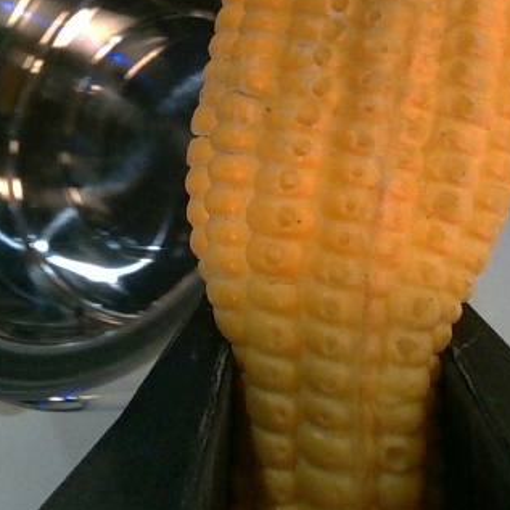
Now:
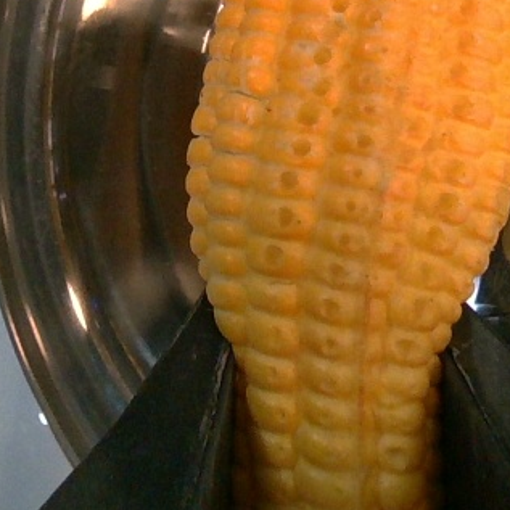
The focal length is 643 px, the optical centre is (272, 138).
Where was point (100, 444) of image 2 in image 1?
on the gripper
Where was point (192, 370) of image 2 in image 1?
on the gripper
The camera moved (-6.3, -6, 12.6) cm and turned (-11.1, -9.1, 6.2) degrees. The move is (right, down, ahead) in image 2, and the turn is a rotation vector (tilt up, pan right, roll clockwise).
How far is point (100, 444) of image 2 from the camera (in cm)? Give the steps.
Match in image 1: it moves with the camera, so can't triangulate
Estimated depth ≈ 6.4 cm
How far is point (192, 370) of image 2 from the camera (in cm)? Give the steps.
Match in image 1: it moves with the camera, so can't triangulate
Estimated depth ≈ 7.0 cm
